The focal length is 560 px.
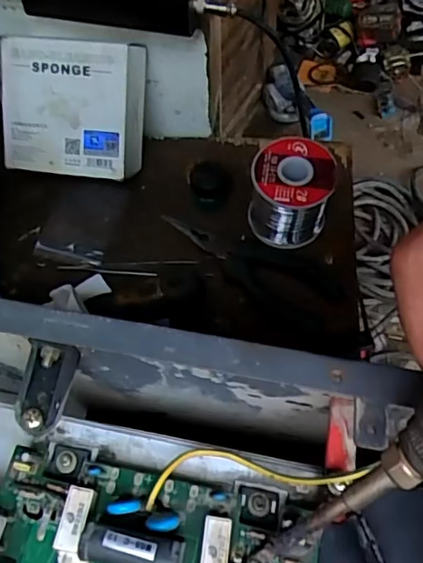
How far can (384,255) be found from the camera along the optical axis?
43.48 inches

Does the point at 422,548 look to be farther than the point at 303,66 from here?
No

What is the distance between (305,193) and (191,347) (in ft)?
0.699

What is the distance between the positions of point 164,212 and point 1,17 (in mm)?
190

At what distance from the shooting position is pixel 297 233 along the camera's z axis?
429 millimetres

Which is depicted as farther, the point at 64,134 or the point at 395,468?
the point at 64,134

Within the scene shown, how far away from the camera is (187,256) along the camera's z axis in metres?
0.428

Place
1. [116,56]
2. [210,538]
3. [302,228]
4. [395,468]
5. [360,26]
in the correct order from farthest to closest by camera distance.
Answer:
[360,26], [302,228], [116,56], [210,538], [395,468]

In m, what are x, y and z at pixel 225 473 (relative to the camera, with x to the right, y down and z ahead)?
(0.005, 0.080, 0.236)

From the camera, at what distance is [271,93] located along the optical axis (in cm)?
109.9

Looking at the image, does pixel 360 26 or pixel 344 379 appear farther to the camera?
pixel 360 26

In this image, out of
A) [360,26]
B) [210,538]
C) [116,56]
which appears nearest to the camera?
[210,538]

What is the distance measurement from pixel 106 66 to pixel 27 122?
7.4 cm

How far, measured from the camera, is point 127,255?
1.418 ft

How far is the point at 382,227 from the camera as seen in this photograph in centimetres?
113.7

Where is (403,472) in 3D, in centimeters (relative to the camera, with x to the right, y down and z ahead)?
(5.8, 5.7, 17.3)

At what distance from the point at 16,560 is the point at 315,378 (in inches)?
5.08

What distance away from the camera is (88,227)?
44.9cm

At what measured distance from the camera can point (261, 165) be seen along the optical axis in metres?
0.399

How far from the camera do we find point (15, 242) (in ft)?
1.426

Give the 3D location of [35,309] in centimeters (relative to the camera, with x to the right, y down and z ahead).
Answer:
(-6.8, 1.1, 21.4)

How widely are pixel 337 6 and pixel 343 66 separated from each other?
0.430ft

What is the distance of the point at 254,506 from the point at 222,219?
10.67 inches
